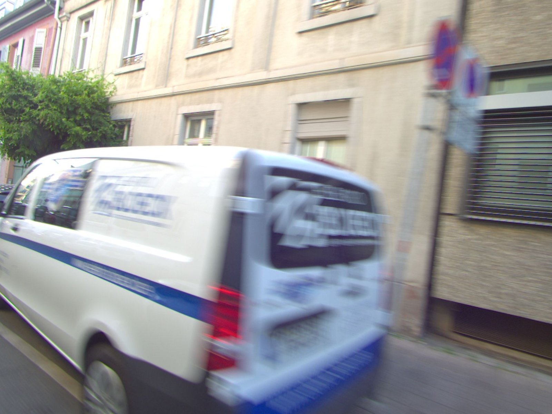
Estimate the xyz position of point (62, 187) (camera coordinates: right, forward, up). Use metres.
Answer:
(-1.75, 2.81, 0.15)

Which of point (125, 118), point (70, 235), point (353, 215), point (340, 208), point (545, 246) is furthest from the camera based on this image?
point (125, 118)

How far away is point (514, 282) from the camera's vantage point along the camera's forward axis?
421cm

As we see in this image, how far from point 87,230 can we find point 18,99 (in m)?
8.25

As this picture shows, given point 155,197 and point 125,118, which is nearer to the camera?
point 155,197

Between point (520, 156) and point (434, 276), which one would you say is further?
point (434, 276)

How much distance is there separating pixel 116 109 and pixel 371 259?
31.6ft

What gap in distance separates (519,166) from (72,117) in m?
9.37

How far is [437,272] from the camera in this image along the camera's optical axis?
4.82 meters

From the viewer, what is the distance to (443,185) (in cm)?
499

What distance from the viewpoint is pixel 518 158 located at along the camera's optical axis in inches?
179

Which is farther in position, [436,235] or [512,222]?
[436,235]

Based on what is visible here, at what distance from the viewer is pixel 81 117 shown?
866cm

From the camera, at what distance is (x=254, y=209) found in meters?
1.39

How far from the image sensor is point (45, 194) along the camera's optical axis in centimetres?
299

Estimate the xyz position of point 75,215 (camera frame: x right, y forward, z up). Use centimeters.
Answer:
(-144, 245, -6)

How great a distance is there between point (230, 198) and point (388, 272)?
168cm

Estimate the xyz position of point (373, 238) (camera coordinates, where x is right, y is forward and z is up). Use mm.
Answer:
(713, 2472, -221)

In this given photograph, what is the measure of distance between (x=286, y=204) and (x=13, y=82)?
9.92 metres

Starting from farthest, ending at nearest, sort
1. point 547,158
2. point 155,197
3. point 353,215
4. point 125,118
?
point 125,118 > point 547,158 > point 353,215 > point 155,197

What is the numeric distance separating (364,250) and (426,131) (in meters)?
1.36

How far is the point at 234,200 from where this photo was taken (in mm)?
1461

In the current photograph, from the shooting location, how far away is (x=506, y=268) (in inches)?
168
